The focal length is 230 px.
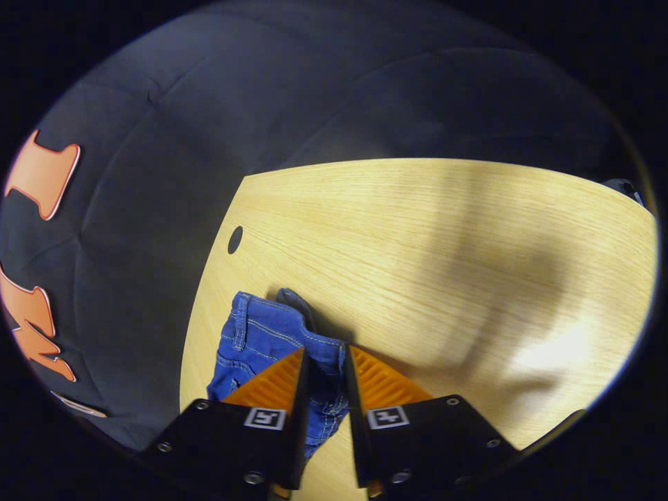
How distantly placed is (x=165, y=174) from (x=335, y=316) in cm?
41.7

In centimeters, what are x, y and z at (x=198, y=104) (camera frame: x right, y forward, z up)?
(-25.6, 28.1, 32.7)

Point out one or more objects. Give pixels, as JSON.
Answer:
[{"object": "waist", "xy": [266, 331]}]

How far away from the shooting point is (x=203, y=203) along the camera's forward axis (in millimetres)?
393

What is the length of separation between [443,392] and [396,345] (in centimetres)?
4.3

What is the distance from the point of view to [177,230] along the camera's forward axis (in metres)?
0.367

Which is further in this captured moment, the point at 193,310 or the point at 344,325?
the point at 193,310

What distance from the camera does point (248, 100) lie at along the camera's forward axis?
13.14 inches

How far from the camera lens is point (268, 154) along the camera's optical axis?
1.440ft

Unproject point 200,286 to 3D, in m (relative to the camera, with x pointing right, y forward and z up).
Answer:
(-0.300, 0.430, -0.090)

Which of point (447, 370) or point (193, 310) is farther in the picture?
point (193, 310)

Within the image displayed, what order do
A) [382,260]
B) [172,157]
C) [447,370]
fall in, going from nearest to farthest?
[447,370] < [382,260] < [172,157]

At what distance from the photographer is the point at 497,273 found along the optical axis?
88mm

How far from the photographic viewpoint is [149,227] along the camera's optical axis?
1.045 feet

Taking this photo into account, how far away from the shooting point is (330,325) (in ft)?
0.494

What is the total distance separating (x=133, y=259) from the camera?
304mm

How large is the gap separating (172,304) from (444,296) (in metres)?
0.528

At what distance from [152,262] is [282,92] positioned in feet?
1.584
